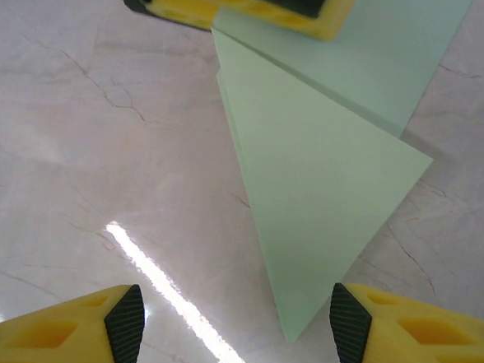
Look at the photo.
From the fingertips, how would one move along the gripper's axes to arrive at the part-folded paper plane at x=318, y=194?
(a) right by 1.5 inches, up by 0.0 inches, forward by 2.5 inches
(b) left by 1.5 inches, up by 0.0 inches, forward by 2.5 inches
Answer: a
